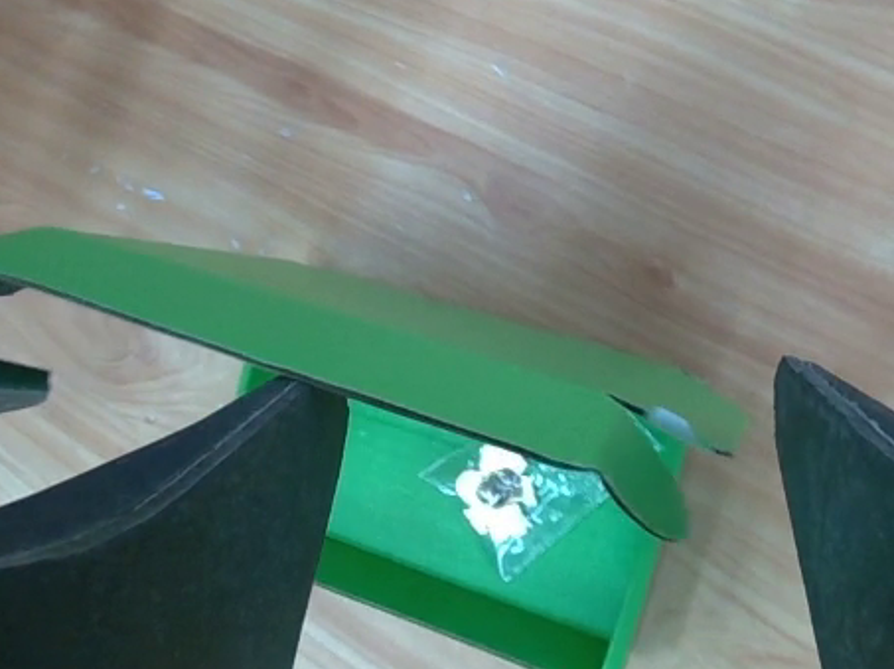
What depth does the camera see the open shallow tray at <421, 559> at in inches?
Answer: Its depth is about 9.8 in.
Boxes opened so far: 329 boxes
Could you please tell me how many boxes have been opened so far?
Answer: 329 boxes
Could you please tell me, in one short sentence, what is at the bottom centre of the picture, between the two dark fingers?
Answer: It is an open green box with its lid flap raised.
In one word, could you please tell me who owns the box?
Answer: Unknown
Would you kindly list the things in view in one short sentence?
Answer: I can see a green box with a raised lid, a small clear plastic bag with something white and dark in it, dark gripper fingers and a wood-grain surface.
